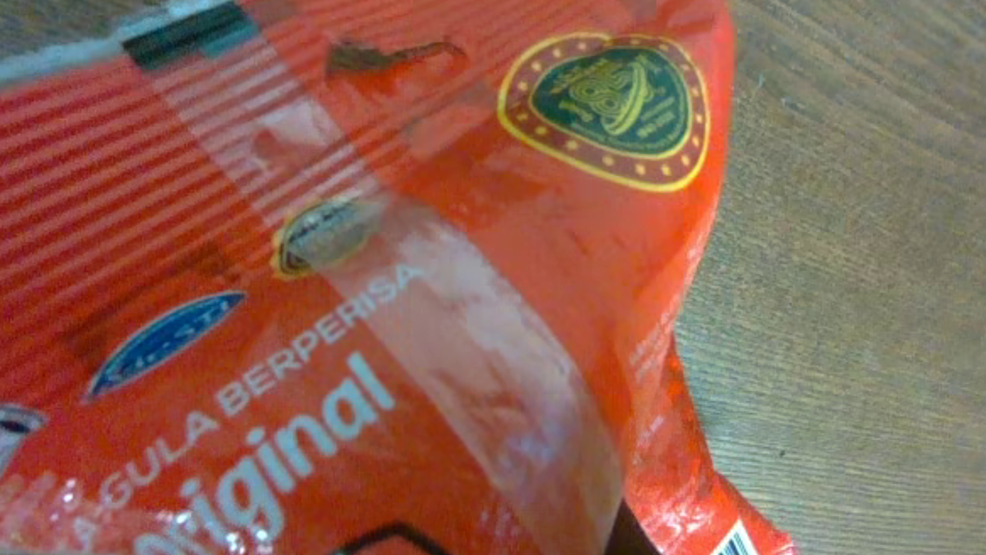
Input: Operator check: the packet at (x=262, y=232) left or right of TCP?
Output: left
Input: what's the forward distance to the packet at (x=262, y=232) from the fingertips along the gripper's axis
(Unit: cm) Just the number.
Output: 1.5
